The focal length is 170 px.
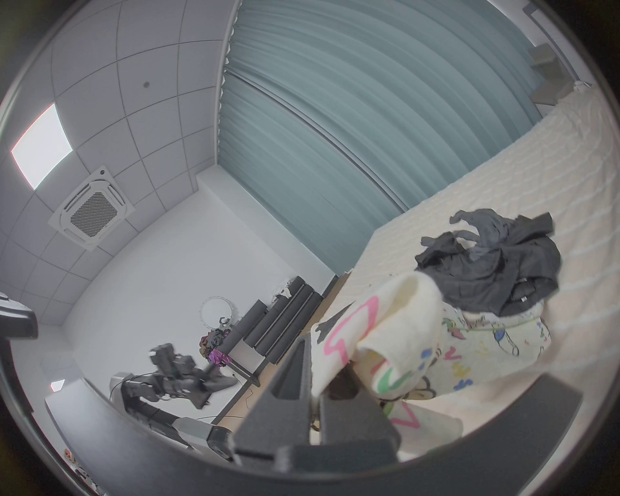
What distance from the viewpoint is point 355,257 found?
2156 millimetres

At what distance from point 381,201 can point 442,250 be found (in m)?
1.121

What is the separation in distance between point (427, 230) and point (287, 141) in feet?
5.072

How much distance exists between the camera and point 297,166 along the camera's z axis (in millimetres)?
1712

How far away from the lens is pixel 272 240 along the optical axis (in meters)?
2.506

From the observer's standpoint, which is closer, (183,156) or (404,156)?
(404,156)

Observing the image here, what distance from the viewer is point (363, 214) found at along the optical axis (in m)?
1.641

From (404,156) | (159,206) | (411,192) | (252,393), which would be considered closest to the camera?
(404,156)

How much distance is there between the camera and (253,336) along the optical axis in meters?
1.923

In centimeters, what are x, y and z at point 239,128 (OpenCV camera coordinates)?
(-90.4, -153.5, 175.5)

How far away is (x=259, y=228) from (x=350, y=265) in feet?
4.811

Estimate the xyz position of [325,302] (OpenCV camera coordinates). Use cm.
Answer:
(22.9, 81.0, 241.0)

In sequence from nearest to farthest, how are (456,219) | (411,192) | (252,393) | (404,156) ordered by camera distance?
(456,219)
(404,156)
(411,192)
(252,393)

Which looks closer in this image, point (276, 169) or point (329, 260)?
point (276, 169)

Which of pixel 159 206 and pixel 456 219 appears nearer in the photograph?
pixel 456 219

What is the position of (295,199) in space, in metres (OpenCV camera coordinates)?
(-0.181, -0.624, 2.097)

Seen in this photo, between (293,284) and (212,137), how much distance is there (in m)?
2.574

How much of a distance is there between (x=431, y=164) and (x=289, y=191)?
1580 mm

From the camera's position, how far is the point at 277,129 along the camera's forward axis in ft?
4.935

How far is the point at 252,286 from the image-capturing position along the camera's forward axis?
8.069 feet

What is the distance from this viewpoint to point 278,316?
2162 mm

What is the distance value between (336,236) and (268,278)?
126.3 centimetres

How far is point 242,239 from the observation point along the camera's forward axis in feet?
8.618
